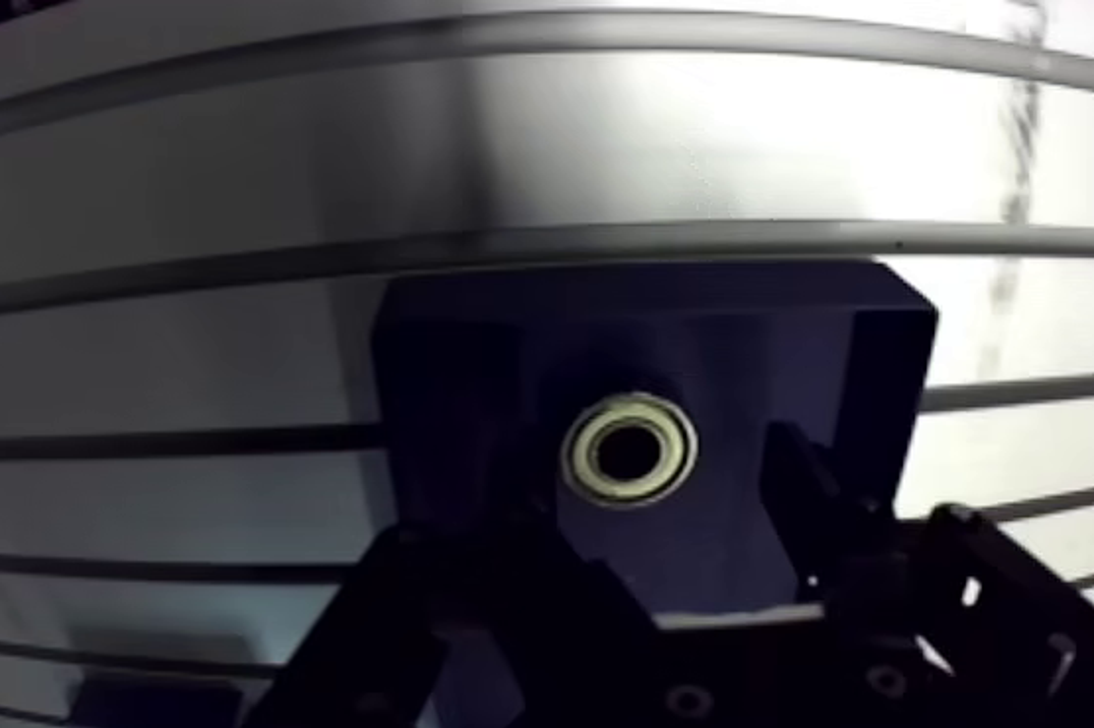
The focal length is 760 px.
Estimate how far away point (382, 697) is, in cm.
9.4
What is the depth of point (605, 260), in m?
0.178
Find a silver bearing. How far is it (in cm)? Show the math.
Pixel: (632, 439)
Edge pixels: (561, 449), (697, 449)
Size in the image = 697 - 561 = 136 px
Real size ~ 3.3 cm
Depth = focal length * real size / size in the image = 760 * 3.3 / 136 = 18.4 cm
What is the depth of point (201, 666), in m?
0.250
